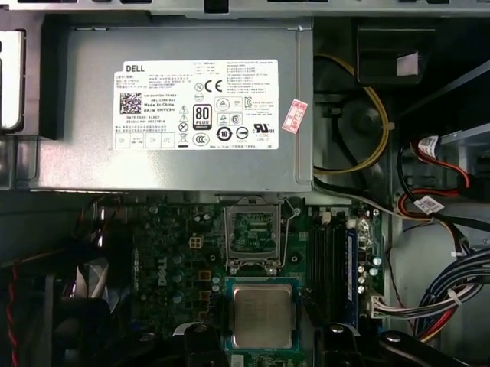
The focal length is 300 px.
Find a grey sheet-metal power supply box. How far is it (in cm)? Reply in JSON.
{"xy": [89, 160], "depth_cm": 14.1}
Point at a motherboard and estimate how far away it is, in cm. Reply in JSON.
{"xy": [239, 265], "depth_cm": 27.4}
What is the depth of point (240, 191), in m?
0.140
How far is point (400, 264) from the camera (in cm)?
28.7
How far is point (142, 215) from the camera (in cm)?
28.2
